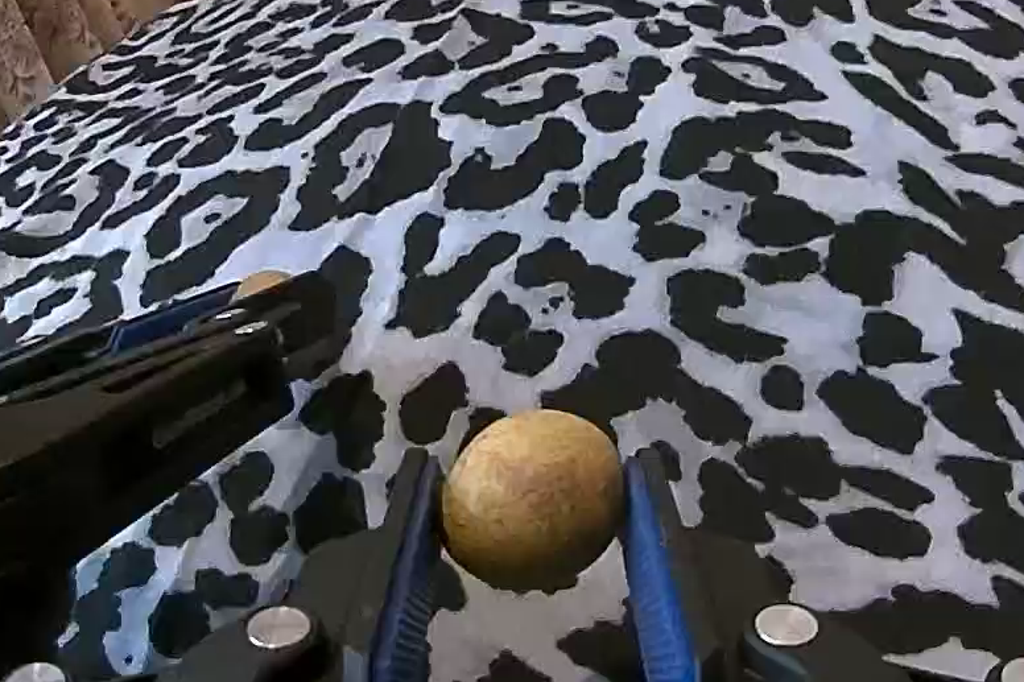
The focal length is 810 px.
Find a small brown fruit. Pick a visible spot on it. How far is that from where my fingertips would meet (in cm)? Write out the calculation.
Where the fingertips would meet: at (530, 497), depth ≈ 12.9 cm
Small brown fruit: at (529, 505), depth ≈ 10.9 cm
Ahead = object depth − fingertip depth = 10.9 − 12.9 = -2.0 cm
Right of the fingertips ≈ 0.0 cm
Down from the fingertips ≈ -0.4 cm
Straight-line distance = √(ahead² + right² + down²) = √((-2.0)² + 0.0² + (-0.4)²) = 2.0 cm
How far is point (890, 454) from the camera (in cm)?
17.8
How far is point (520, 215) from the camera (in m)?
0.28
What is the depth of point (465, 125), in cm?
32.7
